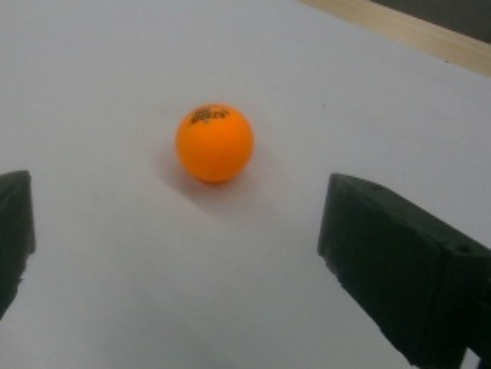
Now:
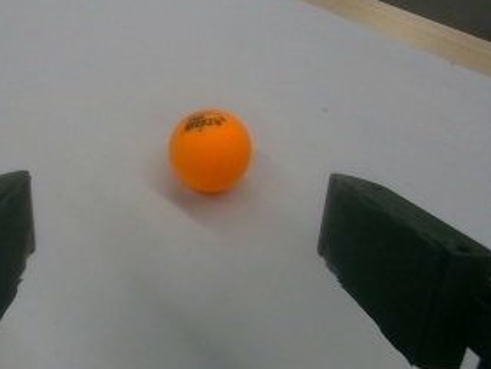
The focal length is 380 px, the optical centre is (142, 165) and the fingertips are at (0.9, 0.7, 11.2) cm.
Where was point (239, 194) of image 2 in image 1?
[242, 186]
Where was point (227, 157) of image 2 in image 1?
[230, 148]
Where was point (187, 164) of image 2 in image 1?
[193, 155]
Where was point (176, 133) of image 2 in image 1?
[183, 125]
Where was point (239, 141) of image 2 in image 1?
[242, 133]
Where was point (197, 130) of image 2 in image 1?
[202, 122]
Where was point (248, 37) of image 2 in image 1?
[249, 37]
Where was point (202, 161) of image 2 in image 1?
[207, 151]
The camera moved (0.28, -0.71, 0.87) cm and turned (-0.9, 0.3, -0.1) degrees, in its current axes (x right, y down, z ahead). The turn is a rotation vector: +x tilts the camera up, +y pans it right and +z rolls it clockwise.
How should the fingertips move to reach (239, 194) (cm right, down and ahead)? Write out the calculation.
Match in image 1: (242, 186)
Lens distortion: small
With the camera's turn undone = (242, 186) rotated by (0.9, -0.3, 0.1) degrees = (240, 180)
Disparity in y = 180 - 194 = -14 px
Pixels from centre = 180 - 165 = 15 px
Depth = (focal length * move down - pixels from centre * move ahead) / disparity = (380 * (-0.71) - 15 * 0.87) / (-14) = (-269.8 - 13.05) / (-14) = -282.85 / (-14) = 20.2 cm
Right of the camera = (x - centre x) * depth / focal length = (239 - 142) * 20.2 / 380 = 5.2 cm
Down from the camera = (y - centre y) * depth / focal length = (194 - 165) * 20.2 / 380 = 1.5 cm
Offset = (right, down, depth) - fingertips = (5.2, 1.5, 20.2) - (0.9, 0.7, 11.2) = (4.3, 0.8, 9.0) cm
If I closed now, would that point be between the fingertips? no
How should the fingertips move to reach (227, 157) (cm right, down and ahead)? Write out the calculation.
Match in image 1: (230, 148)
Lens distortion: small
With the camera's turn undone = (230, 148) rotated by (0.9, -0.3, 0.1) degrees = (228, 142)
Disparity in y = 142 - 157 = -15 px
Pixels from centre = 142 - 165 = -23 px
Depth = (focal length * move down - pixels from centre * move ahead) / disparity = (380 * (-0.71) - (-23) * 0.87) / (-15) = (-269.8 - (-20.01)) / (-15) = -249.79 / (-15) = 16.7 cm
Right of the camera = (x - centre x) * depth / focal length = (227 - 142) * 16.7 / 380 = 3.7 cm
Down from the camera = (y - centre y) * depth / focal length = (157 - 165) * 16.7 / 380 = -0.4 cm
Offset = (right, down, depth) - fingertips = (3.7, -0.4, 16.7) - (0.9, 0.7, 11.2) = (2.8, -1.1, 5.5) cm
If I closed now, would that point be between the fingertips? no
